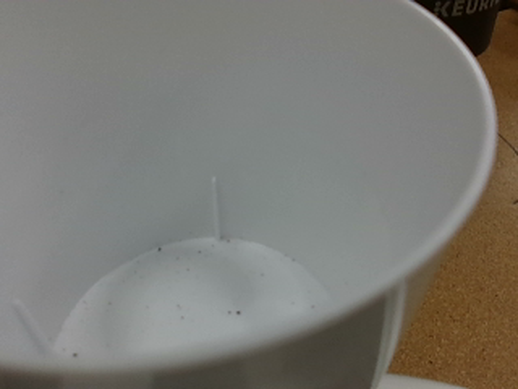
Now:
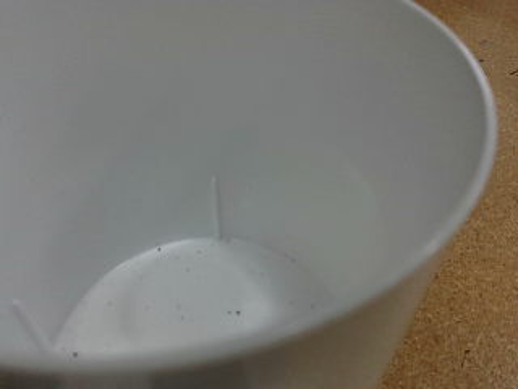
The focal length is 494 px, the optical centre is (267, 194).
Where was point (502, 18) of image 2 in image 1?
out of view
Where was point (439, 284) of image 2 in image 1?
[484, 263]
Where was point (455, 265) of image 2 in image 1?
[494, 255]
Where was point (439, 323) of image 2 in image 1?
[482, 280]
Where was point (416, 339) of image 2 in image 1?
[470, 286]
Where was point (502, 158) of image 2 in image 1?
out of view
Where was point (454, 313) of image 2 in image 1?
[491, 277]
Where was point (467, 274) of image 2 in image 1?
[500, 260]
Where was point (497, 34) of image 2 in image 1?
out of view
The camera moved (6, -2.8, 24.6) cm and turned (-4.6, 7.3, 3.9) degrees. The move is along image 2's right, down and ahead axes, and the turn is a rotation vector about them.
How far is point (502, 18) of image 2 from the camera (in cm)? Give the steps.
Same point in image 1: out of view, so can't triangulate
Depth ≈ 43.2 cm
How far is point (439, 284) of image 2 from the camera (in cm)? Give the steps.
Same point in image 1: (484, 263)
Lens distortion: small
Without the rotation = (484, 263) rotated by (4.6, -7.3, -3.9) degrees = (414, 209)
Disparity in y = 209 − 284 = -75 px
Pixels from centre = 209 − 194 = 15 px
Depth = (focal length × move down − pixels from centre × move ahead) ÷ disparity = (494 × (-2.8) − 15 × 24.6) ÷ (-75) = (-1383.2 − 369) ÷ (-75) = -1752.2 ÷ (-75) = 23.4 cm
